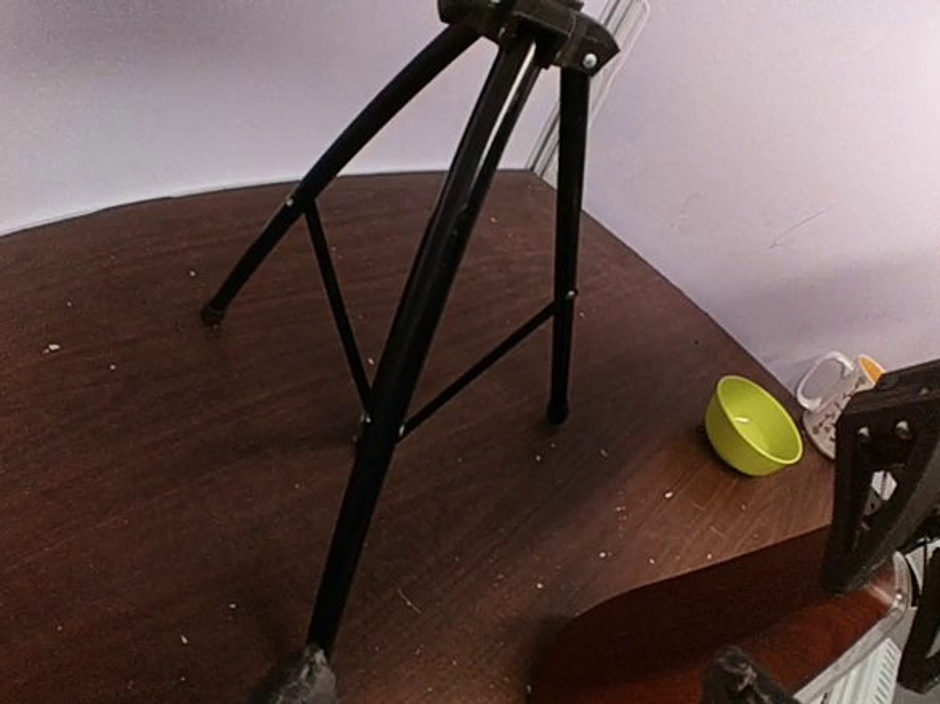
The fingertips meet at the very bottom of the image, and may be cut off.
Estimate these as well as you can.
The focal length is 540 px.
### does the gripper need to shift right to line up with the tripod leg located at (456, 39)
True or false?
false

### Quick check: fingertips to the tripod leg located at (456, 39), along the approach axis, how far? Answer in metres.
Estimated 0.166 metres.

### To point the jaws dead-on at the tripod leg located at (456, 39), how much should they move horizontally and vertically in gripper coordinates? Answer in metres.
You'd move 0.027 metres to the left and 0.144 metres up.

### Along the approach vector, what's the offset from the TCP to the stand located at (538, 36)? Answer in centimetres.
About 12.6 centimetres along the axis.

